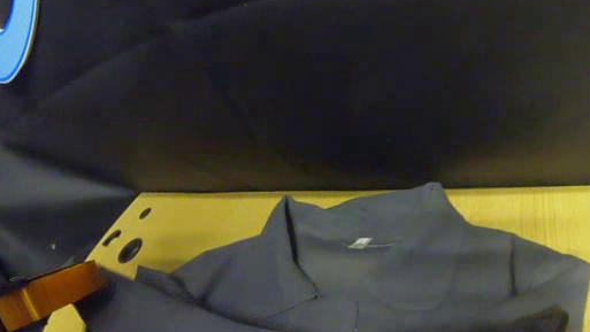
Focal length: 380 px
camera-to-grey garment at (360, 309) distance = 26.8cm
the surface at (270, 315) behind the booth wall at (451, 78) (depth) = 7.8cm
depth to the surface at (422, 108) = 25.7cm
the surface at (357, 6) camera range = 20.1cm
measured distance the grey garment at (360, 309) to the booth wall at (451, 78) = 20.9cm
